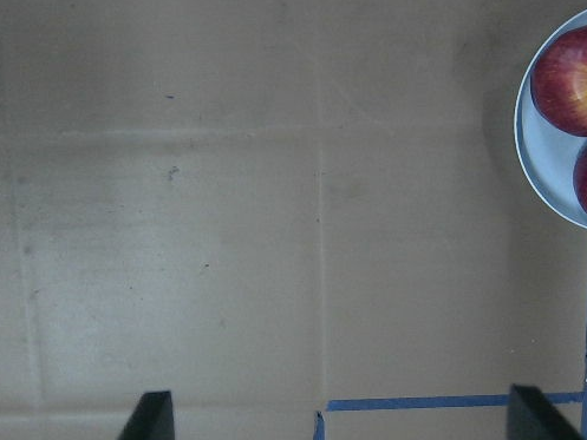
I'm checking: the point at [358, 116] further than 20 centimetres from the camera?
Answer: yes
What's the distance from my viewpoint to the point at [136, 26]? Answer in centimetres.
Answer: Approximately 43.1 centimetres.
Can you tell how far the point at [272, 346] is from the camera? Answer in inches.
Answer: About 18.7 inches from the camera.
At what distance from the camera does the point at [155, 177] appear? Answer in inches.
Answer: About 17.7 inches.
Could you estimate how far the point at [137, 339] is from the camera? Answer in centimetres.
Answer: About 47.3 centimetres.
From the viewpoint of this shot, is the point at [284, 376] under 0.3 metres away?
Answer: no
